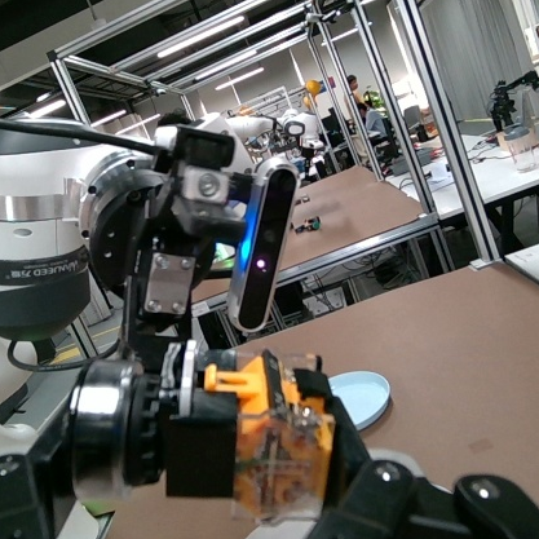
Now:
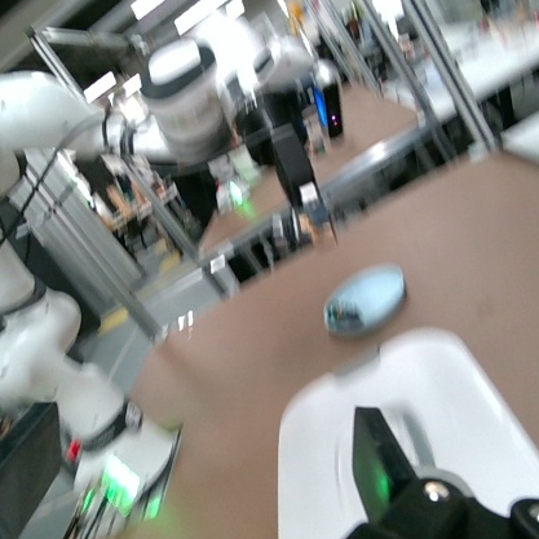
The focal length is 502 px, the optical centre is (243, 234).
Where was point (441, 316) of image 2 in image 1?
[427, 446]
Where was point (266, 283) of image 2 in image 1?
hidden
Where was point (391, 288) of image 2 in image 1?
[373, 400]
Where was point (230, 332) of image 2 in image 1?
hidden
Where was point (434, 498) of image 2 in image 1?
on the gripper
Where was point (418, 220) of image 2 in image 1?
[410, 326]
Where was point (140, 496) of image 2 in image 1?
out of view
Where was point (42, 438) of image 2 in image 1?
on the gripper
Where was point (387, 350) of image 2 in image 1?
hidden
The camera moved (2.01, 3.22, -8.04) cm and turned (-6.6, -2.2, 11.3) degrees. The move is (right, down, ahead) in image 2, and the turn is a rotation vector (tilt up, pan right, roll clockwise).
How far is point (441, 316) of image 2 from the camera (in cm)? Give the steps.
In image 1: (427, 446)
Lens distortion: small
Without the rotation = (427, 446) rotated by (6.6, 2.2, -11.3) degrees = (474, 343)
Shift in x = 474 − 441 = 33 px
Pixels from centre = 474 − 243 = 231 px
Depth = (focal length × move right − pixels from centre × move ahead) ÷ shift = (502 × 2.01 − 231 × (-8.04)) ÷ 33 = (1009.02 − (-1857.24)) ÷ 33 = 2866.26 ÷ 33 = 86.9 cm
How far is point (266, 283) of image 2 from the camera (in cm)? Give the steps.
In image 1: hidden, so can't triangulate
Depth by eye ≈ 147.1 cm
